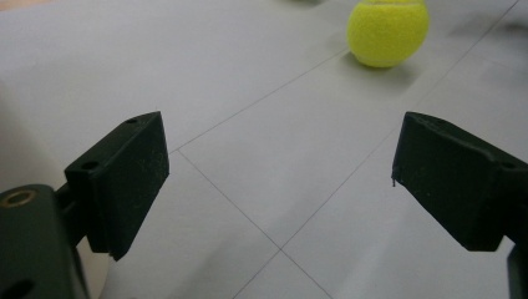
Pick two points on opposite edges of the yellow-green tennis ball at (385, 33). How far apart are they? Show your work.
Real span ≈ 6.3 cm
Edges: (348, 33), (426, 33)
Span in pixels = 426 - 348 = 78 px
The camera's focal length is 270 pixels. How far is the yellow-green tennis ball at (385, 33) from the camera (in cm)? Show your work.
Depth = focal length · real span / span in pixels = 270 · 6.3 / 78 = 21.8 cm
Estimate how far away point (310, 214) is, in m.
0.15
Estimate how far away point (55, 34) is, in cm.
26.8
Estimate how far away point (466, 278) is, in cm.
13.0
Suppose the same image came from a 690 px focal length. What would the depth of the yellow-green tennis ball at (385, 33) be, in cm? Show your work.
Depth = focal length · real span / span in pixels = 690 · 6.3 / 78 = 55.7 cm
